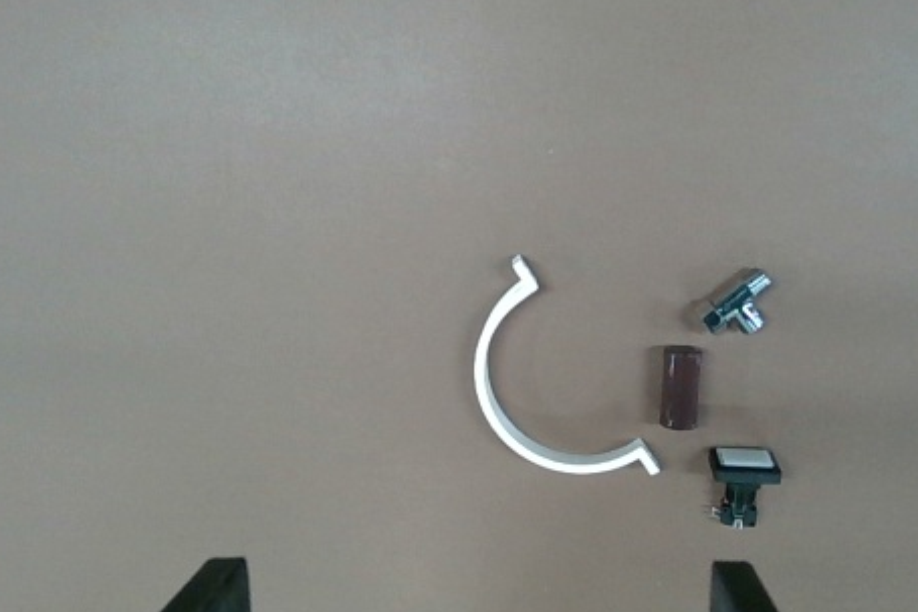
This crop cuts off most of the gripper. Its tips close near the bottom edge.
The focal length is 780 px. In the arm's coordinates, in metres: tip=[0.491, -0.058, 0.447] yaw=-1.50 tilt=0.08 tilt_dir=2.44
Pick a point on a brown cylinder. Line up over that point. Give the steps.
Brown cylinder: at (680, 360)
Where the gripper would land: (548, 304)
Offset right in the image ≈ 0.098 m
Offset up in the image ≈ -0.040 m
Image right, in the arm's axes = (cos(yaw), sin(yaw)) = (cos(-1.50), sin(-1.50)) = (0.071, -0.997)
Image up, in the arm's axes = (-sin(yaw), cos(yaw)) = (0.997, 0.071)
Move = offset right * image right + offset up * image up = 0.098 * (0.071, -0.997) + (-0.040) * (0.997, 0.071) = (-0.033, -0.101) m
Goal = tip + move = (0.491, -0.058) + (-0.033, -0.101) = (0.458, -0.159) m
Distance to move = sqrt((-0.033)^2 + (-0.101)^2) = 0.106 m
Lined up to begin with (within 0.02 m)? 0.106 >= 0.02, so no
